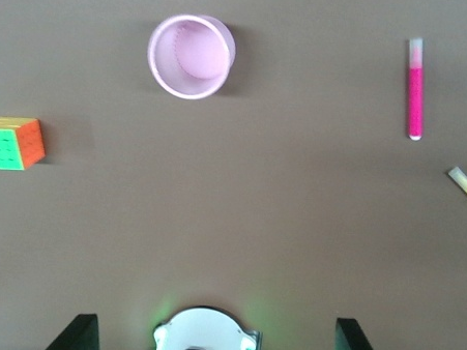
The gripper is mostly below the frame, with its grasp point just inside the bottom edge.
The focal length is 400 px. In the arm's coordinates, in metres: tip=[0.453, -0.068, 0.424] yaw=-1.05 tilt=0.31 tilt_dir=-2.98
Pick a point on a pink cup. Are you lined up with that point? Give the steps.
Pink cup: pixel (192, 47)
Going straight down, the gripper lands at: (268, 120)
Offset right in the picture ≈ -0.099 m
Offset up in the picture ≈ 0.101 m
Picture right, in the arm's axes = (cos(yaw), sin(yaw)) = (cos(-1.05), sin(-1.05)) = (0.498, -0.867)
Picture up, in the arm's axes = (-sin(yaw), cos(yaw)) = (0.867, 0.498)
Move = offset right × picture right + offset up × picture up = -0.099 × (0.498, -0.867) + 0.101 × (0.867, 0.498) = (0.038, 0.136) m
Target = tip + move = (0.453, -0.068) + (0.038, 0.136) = (0.491, 0.068) m
Length of the move = √(0.038² + 0.136²) = 0.141 m
Lined up (within 0.02 m)? 0.141 ≥ 0.02, so no
